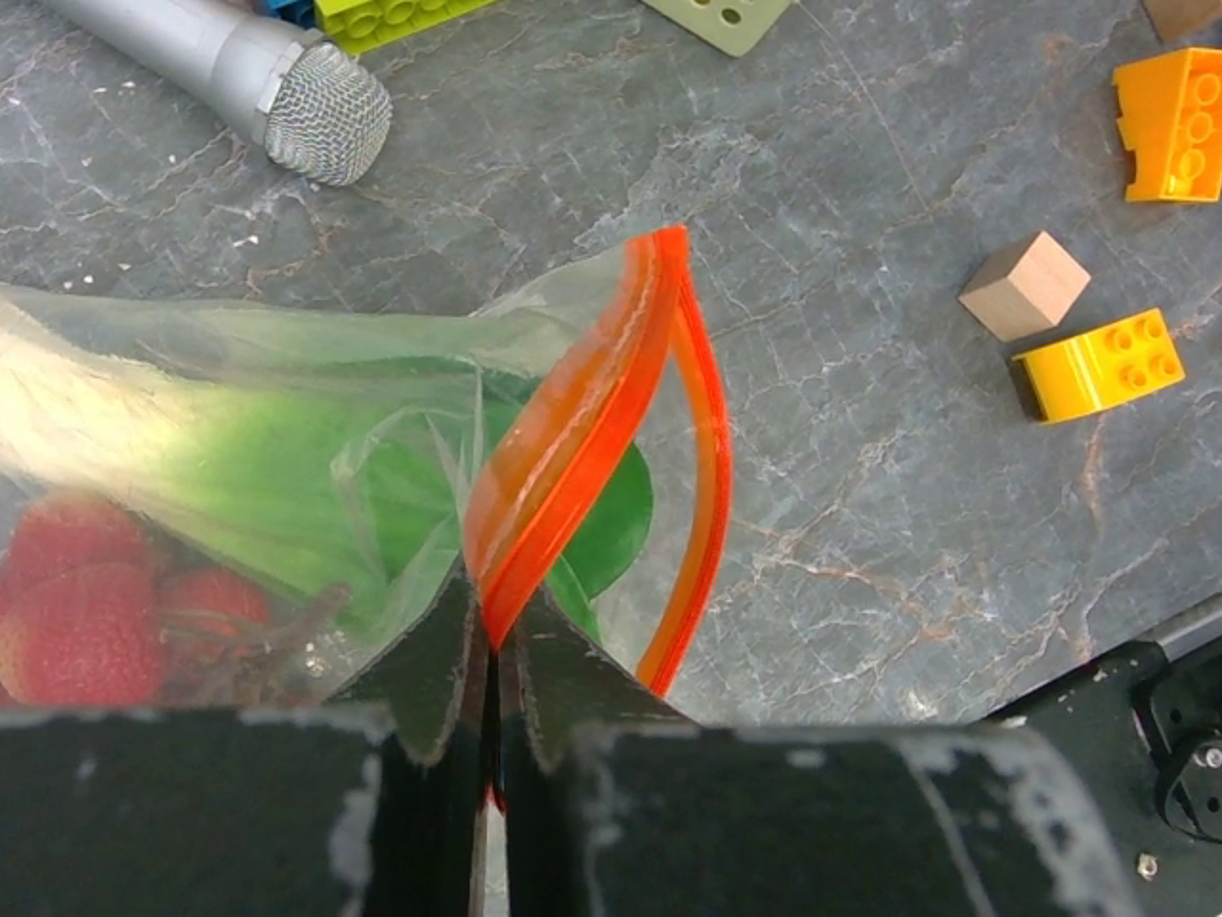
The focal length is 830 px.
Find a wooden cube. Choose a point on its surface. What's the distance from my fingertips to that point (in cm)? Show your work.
Where the fingertips would meet: at (496, 564), depth ~ 14.9 cm
Wooden cube: at (1020, 295), depth ~ 34.0 cm
Forward = object depth - fingertip depth = 34.0 - 14.9 = 19.1 cm
Right of the fingertips ~ 21.5 cm
Down from the fingertips ~ -8.7 cm
Total distance = sqrt(forward**2 + right**2 + down**2) = sqrt(19.1**2 + 21.5**2 + (-8.7)**2) = 30.0 cm
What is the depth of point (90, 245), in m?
0.301
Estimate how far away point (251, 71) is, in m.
0.275
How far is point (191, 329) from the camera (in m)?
0.294
